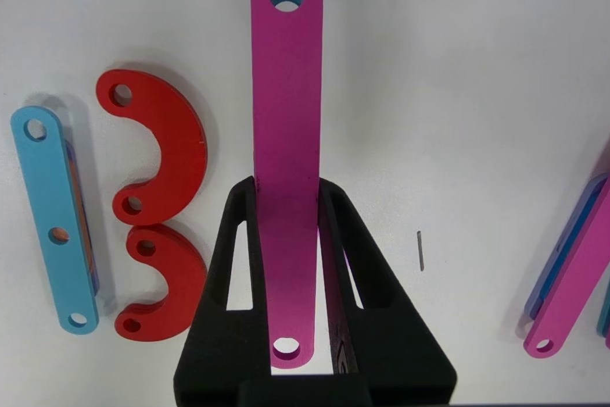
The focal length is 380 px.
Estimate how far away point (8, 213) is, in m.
0.186
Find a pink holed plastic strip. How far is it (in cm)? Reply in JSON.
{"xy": [285, 31], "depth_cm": 10.5}
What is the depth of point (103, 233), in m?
0.191
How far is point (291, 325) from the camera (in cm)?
13.5
